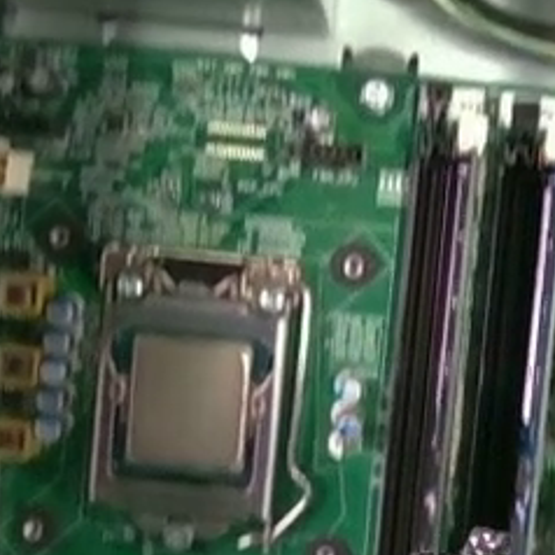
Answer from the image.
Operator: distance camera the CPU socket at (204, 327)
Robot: It's 23.1 centimetres away.
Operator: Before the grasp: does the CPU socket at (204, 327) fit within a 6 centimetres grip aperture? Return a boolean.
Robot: True
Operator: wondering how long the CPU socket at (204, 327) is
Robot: 6.9 centimetres, roughly.
